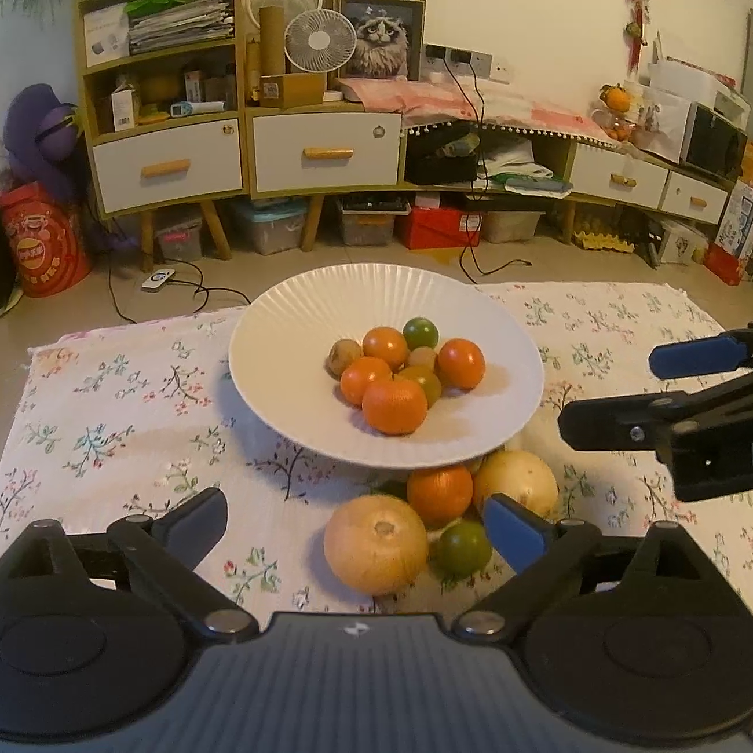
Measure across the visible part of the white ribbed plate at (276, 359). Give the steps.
Real size: about 20.4 cm
Opposite edges: (228, 349), (543, 383)
Size in pixels = sqrt((543 - 228)^2 + (383 - 349)^2) = 317 px
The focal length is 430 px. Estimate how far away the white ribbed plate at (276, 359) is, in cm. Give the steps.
Distance = focal length * real size / size in pixels = 430 * 20.4 / 317 = 27.7 cm
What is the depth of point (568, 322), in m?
0.379
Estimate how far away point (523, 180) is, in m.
1.024
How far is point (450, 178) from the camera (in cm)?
101.4
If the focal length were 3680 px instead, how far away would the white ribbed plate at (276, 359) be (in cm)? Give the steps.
Distance = focal length * real size / size in pixels = 3680 * 20.4 / 317 = 236.8 cm
